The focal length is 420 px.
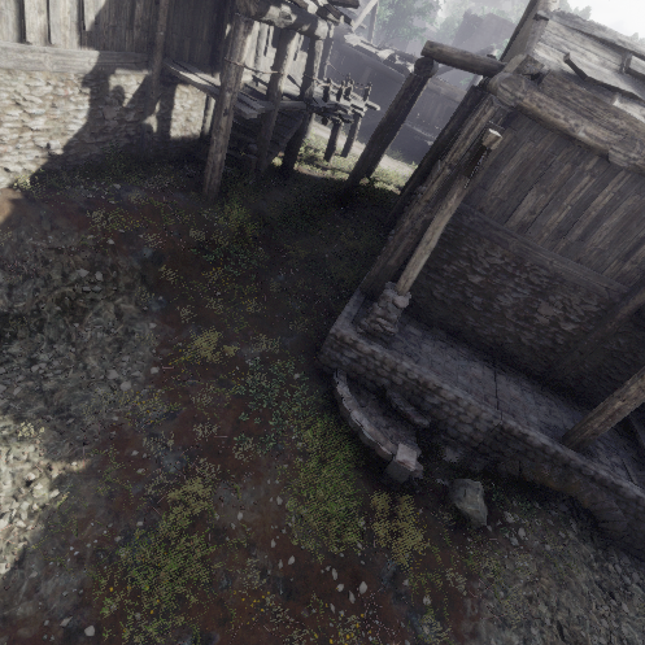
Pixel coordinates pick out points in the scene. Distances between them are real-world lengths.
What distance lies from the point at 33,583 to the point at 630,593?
414 inches

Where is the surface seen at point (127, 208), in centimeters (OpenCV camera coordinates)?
(-449, -265, 934)

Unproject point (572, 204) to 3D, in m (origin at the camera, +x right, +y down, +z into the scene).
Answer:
(5.32, -2.54, 8.86)

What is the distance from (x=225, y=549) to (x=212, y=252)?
664cm

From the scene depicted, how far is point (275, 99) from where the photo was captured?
1138 centimetres

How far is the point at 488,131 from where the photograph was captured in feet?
20.8

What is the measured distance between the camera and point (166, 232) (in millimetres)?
9694

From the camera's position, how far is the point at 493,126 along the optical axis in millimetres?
6954

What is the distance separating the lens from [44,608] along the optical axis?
5.44 metres

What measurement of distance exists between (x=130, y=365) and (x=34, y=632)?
415 cm

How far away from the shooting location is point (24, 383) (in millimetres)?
7133

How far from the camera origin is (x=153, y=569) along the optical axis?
5818 mm

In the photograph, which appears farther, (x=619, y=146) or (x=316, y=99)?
(x=316, y=99)

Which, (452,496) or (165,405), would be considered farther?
(452,496)

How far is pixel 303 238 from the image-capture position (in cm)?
1287

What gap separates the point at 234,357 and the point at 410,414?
156 inches

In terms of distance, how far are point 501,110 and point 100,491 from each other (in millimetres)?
9944

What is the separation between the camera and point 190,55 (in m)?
10.6

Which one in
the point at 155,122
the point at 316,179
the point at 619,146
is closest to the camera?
the point at 619,146

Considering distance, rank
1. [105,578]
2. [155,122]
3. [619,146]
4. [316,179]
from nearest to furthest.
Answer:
[105,578] → [619,146] → [155,122] → [316,179]

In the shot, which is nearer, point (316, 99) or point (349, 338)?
point (349, 338)

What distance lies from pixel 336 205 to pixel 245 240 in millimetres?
4983

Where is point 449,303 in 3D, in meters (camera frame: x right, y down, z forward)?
(3.23, -0.53, 10.65)
